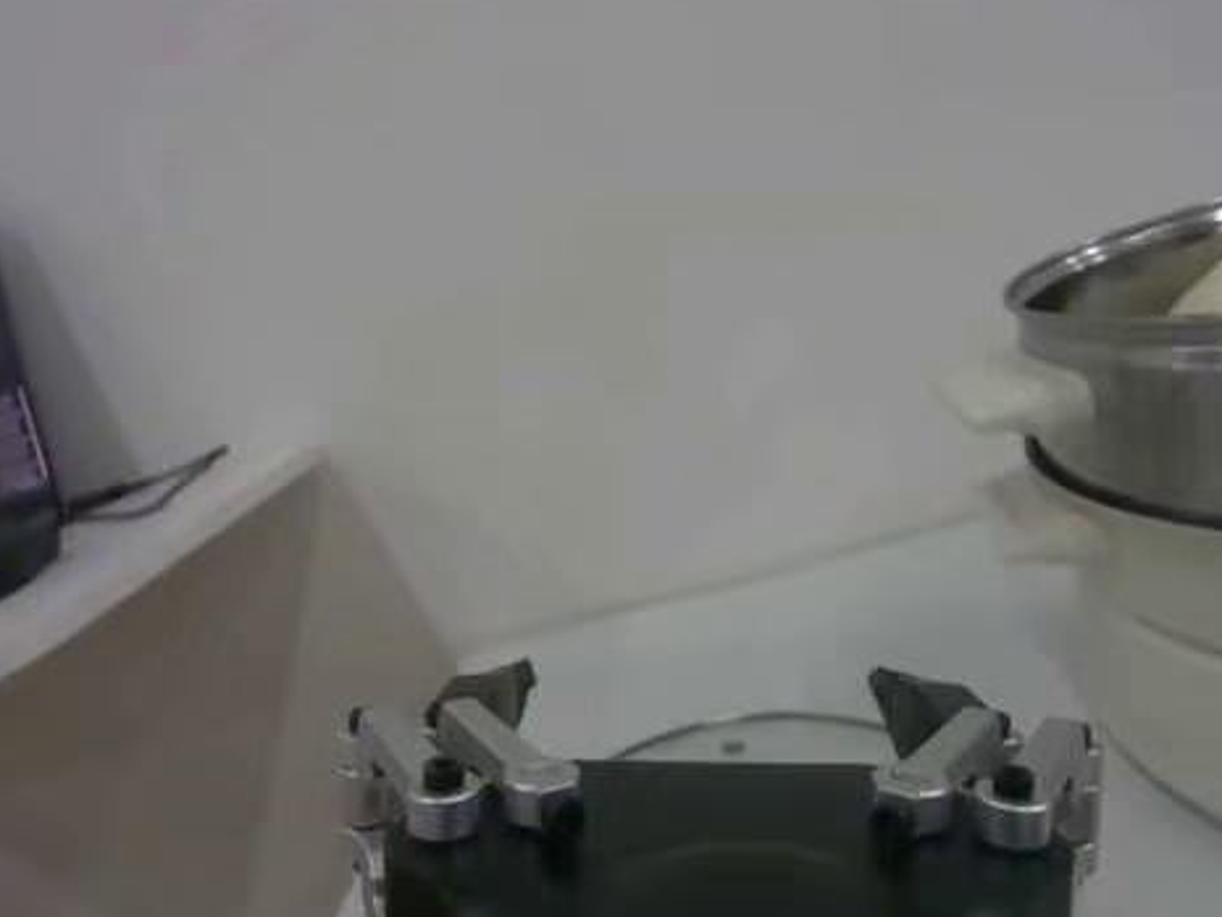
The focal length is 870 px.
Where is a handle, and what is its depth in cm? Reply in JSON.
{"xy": [1015, 395], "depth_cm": 34.0}
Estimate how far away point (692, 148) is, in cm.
61.2
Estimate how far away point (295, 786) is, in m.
0.787
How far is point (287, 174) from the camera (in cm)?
63.7
